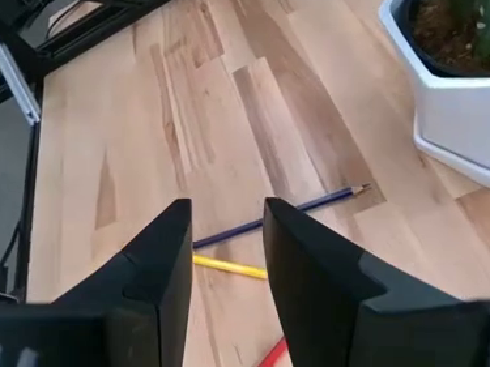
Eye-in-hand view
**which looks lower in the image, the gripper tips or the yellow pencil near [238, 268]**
the yellow pencil near [238, 268]

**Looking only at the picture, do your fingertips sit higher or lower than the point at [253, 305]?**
higher

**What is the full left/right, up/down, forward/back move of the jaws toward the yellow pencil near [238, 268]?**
3.1 cm to the right, then 18.4 cm down, then 22.1 cm forward

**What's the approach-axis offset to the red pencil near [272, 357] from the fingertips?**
15.4 cm

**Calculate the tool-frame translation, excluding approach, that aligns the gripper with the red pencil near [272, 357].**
5.2 cm to the right, then 21.8 cm down

